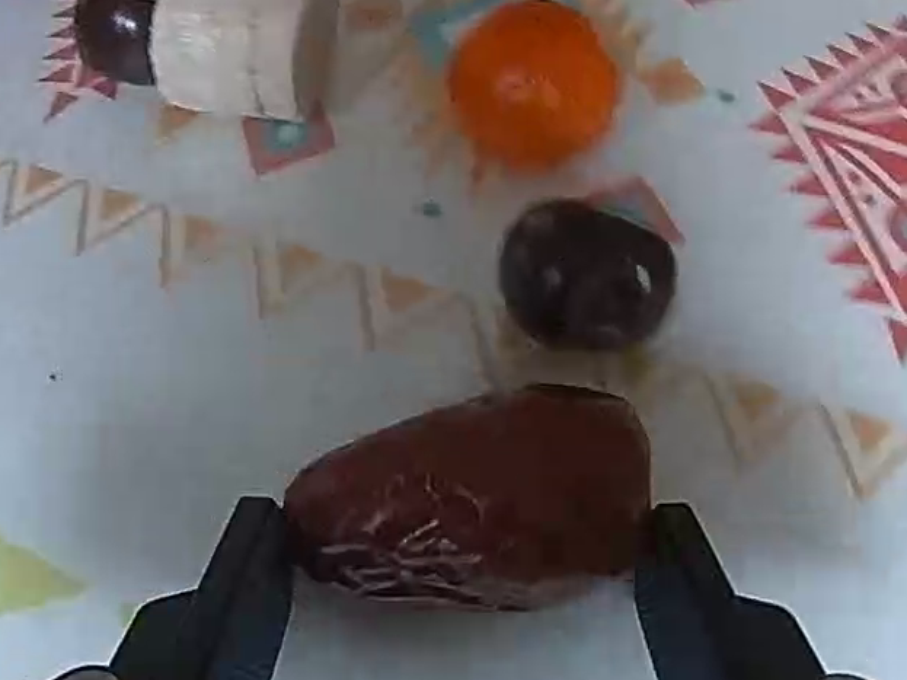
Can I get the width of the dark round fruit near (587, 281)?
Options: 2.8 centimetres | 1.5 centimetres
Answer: 2.8 centimetres
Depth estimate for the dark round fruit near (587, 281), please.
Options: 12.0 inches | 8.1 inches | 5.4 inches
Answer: 5.4 inches
